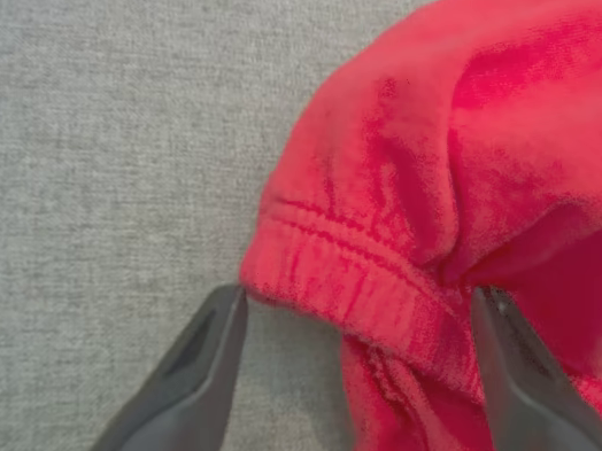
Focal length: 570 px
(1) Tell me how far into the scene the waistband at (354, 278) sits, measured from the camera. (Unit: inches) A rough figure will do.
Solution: 4 in
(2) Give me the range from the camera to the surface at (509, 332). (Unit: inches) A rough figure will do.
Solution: 4 in
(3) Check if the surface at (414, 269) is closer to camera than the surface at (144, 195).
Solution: yes
